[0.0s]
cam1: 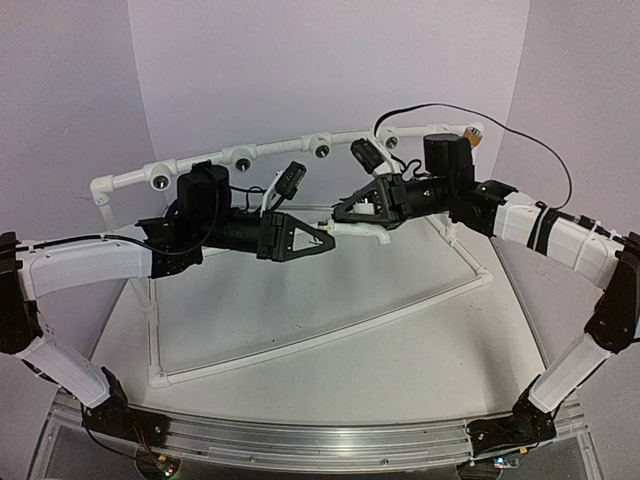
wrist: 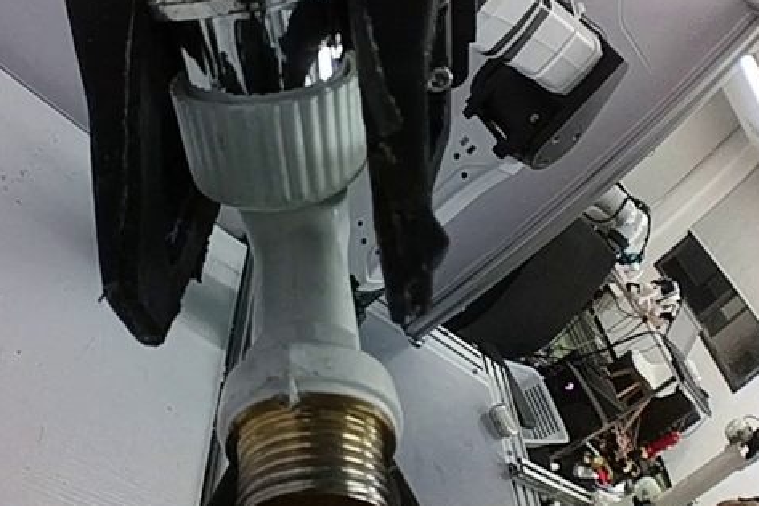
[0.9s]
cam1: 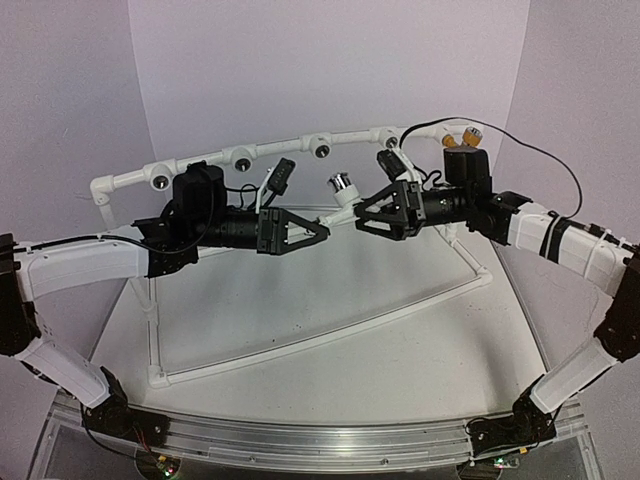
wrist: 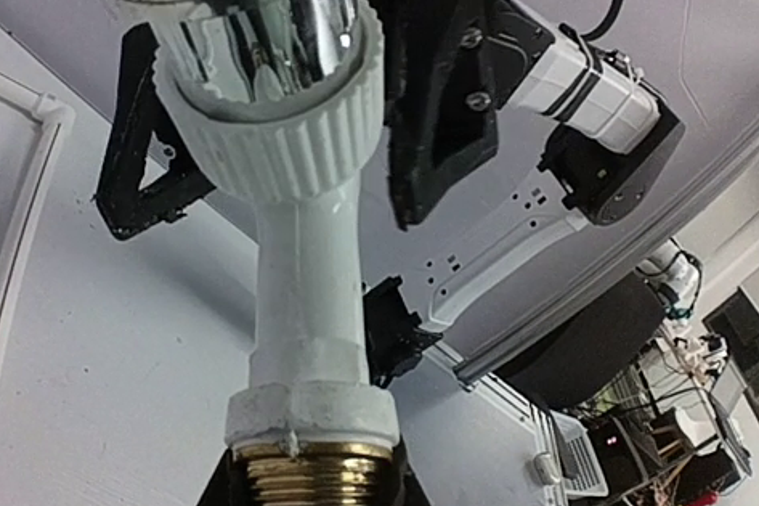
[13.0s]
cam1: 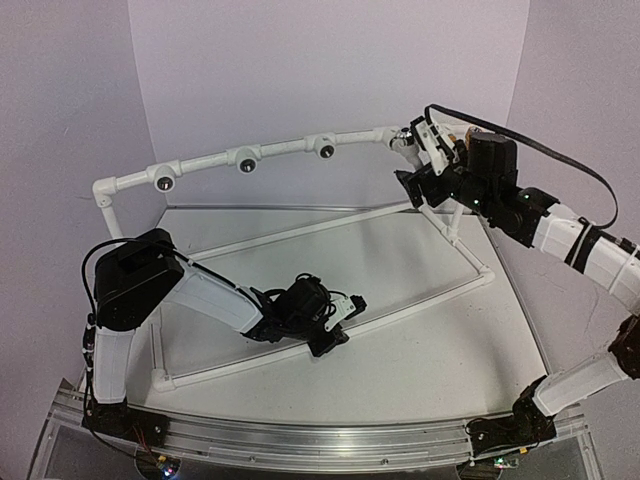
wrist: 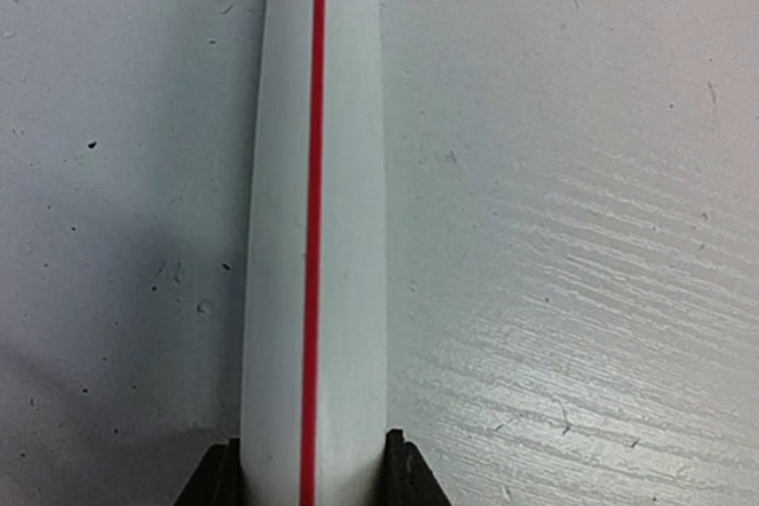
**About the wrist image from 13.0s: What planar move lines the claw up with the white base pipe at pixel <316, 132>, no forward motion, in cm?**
left: 0.0 centimetres and up: 5.2 centimetres

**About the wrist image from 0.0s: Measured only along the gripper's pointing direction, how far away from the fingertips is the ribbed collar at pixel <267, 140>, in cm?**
about 2.4 centimetres

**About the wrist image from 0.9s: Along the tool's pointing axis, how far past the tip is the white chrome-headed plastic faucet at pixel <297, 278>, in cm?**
about 1.6 centimetres

